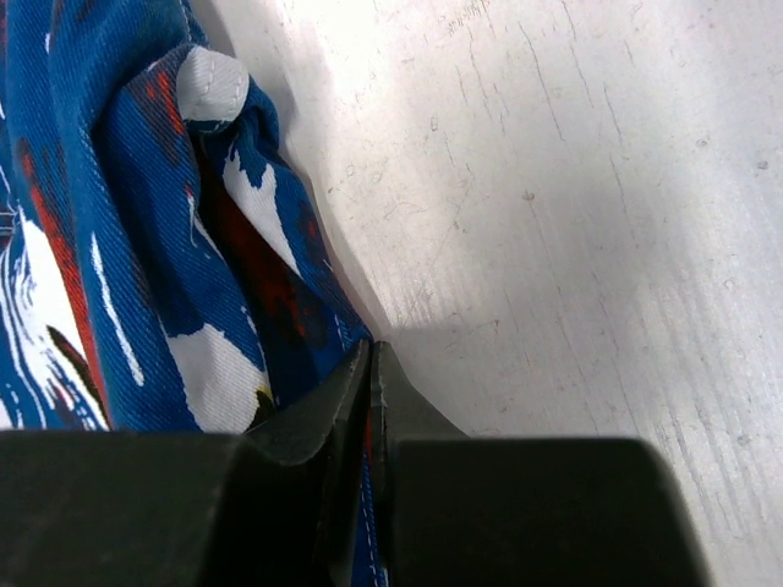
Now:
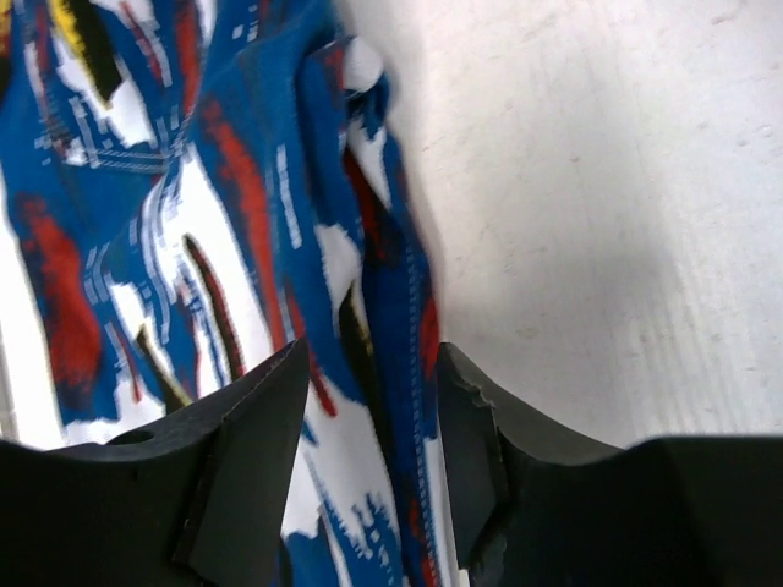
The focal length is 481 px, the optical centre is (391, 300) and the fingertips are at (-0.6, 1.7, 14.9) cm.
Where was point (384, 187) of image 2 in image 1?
[286, 245]
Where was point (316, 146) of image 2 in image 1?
[151, 221]
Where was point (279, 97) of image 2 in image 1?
[80, 160]
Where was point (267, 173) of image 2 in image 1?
[80, 271]
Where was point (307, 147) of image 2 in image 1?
[134, 230]
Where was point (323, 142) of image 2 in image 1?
[163, 213]
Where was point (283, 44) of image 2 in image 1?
[75, 70]
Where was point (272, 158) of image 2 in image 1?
[85, 252]
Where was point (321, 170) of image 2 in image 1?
[165, 254]
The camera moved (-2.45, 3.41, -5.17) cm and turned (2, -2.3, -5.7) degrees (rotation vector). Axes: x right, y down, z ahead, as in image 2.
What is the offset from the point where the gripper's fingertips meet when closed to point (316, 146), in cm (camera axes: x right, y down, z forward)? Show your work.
In image 1: (151, 221)
Lens distortion: small
With the camera's turn undone = (151, 221) rotated by (-2, 2.3, 5.7) degrees = (184, 218)
Parallax in x = 184 − 316 = -132 px
Pixels from centre = 184 − 391 = -207 px
Depth = (focal length × move right − pixels from centre × move ahead) ÷ parallax = (481 × (-2.45) − (-207) × (-5.17)) ÷ (-132) = (-1178.45 − 1070.19) ÷ (-132) = -2248.64 ÷ (-132) = 17.0 cm
Right of the camera = (x − centre x) × depth ÷ focal length = (316 − 391) × 17.0 ÷ 481 = -2.7 cm
Down from the camera = (y − centre y) × depth ÷ focal length = (146 − 300) × 17.0 ÷ 481 = -5.4 cm
Offset = (right, down, depth) − fingertips = (-2.7, -5.4, 17.0) − (-0.6, 1.7, 14.9) = (-2.1, -7.1, 2.1) cm
Between the fingers? no
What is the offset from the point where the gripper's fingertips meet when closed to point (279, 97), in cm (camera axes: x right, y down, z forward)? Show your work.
In image 1: (80, 160)
Lens distortion: small
With the camera's turn undone = (80, 160) rotated by (-2, 2.3, 5.7) degrees = (124, 153)
Parallax in x = 124 − 279 = -155 px
Pixels from centre = 124 − 391 = -267 px
Depth = (focal length × move right − pixels from centre × move ahead) ÷ parallax = (481 × (-2.45) − (-267) × (-5.17)) ÷ (-155) = (-1178.45 − 1380.39) ÷ (-155) = -2558.84 ÷ (-155) = 16.5 cm
Right of the camera = (x − centre x) × depth ÷ focal length = (279 − 391) × 16.5 ÷ 481 = -3.8 cm
Down from the camera = (y − centre y) × depth ÷ focal length = (97 − 300) × 16.5 ÷ 481 = -7.0 cm
Offset = (right, down, depth) − fingertips = (-3.8, -7.0, 16.5) − (-0.6, 1.7, 14.9) = (-3.2, -8.7, 1.6) cm
Between the fingers? no
